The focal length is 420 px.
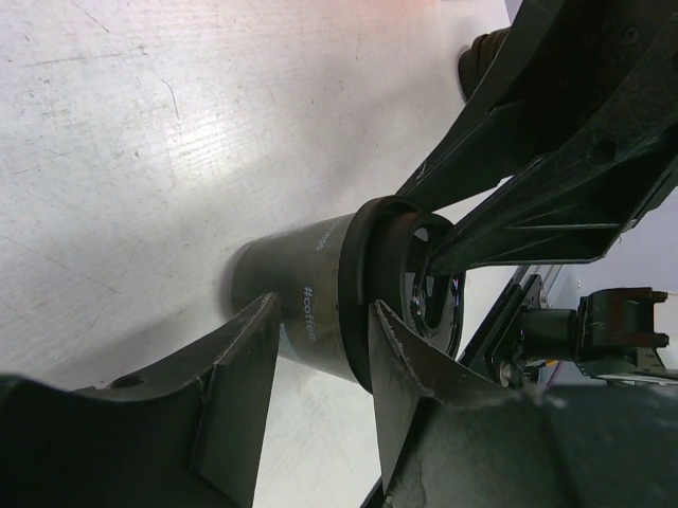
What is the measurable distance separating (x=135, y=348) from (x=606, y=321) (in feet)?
1.45

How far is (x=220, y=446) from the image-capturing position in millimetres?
78

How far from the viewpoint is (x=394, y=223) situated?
17.0cm

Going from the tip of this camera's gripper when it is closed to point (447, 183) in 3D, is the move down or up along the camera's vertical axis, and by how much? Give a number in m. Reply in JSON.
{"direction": "up", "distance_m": 0.053}

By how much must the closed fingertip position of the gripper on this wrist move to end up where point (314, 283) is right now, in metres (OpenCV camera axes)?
(-0.004, -0.007, 0.022)

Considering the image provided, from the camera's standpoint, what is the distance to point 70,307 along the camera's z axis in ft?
0.57

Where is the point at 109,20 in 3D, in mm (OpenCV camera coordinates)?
(-107, -113, 194)

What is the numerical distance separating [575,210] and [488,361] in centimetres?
31.3

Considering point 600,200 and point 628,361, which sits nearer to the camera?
point 600,200

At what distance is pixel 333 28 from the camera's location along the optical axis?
0.31 m

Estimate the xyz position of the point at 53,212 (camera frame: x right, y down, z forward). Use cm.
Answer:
(-11.9, -2.0, 17.3)

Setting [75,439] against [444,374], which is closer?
[75,439]

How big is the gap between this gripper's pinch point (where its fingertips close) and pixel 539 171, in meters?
0.10

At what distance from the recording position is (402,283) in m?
0.15

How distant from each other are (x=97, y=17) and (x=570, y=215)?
0.751 ft

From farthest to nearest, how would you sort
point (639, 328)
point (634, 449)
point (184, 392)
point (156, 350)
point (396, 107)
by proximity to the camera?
point (639, 328), point (396, 107), point (156, 350), point (184, 392), point (634, 449)

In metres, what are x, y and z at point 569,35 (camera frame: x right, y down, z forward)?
(0.091, -0.087, 0.161)

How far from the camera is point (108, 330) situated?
18.5cm

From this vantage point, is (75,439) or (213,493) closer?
(75,439)

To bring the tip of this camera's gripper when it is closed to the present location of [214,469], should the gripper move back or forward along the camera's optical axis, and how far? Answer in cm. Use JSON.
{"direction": "back", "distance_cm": 7.5}

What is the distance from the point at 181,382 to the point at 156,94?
0.18 m

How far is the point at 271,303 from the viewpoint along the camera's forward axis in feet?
0.45

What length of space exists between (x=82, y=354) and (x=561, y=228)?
21.0 cm

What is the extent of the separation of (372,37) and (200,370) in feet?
1.12

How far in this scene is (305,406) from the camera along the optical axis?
26.4cm

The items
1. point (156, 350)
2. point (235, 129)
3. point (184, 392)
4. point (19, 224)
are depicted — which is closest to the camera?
point (184, 392)

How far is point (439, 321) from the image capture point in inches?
7.28
